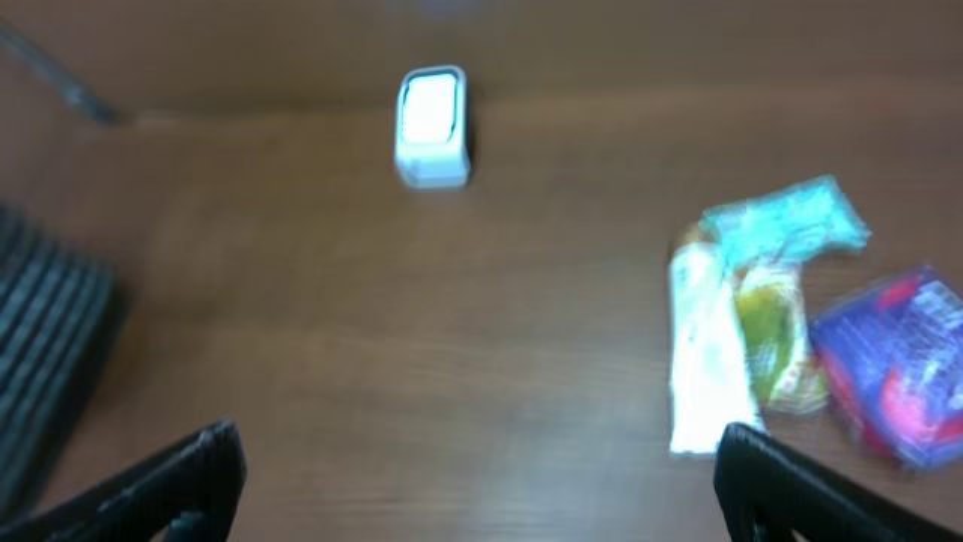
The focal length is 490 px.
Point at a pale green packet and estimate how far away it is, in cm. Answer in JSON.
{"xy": [780, 226], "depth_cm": 49.9}
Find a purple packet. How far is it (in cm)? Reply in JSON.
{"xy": [888, 337], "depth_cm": 39.8}
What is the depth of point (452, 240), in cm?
62.1
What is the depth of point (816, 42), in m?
0.57
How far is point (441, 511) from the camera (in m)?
0.48
